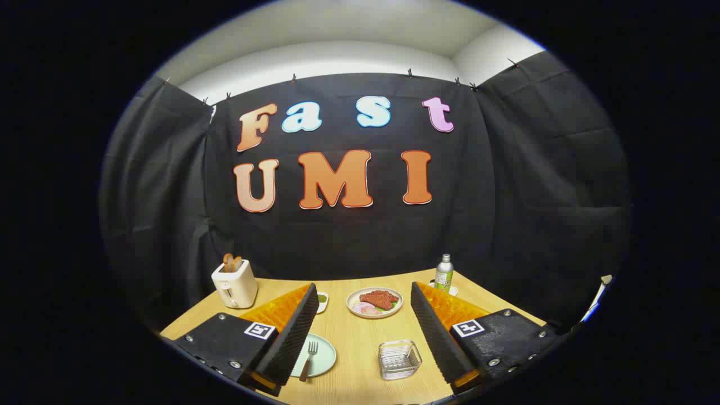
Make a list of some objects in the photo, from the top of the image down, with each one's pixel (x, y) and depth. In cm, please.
1. pink letter: [434, 104]; 86.7 cm
2. blue letter: [375, 112]; 85.3 cm
3. blue letter: [304, 116]; 83.4 cm
4. orange letter: [252, 121]; 82.0 cm
5. orange letter: [351, 172]; 85.9 cm
6. orange letter: [242, 172]; 83.6 cm
7. orange letter: [417, 193]; 88.8 cm
8. green and white bottle: [444, 270]; 52.3 cm
9. white toaster: [238, 289]; 45.1 cm
10. cooked meat: [383, 299]; 55.2 cm

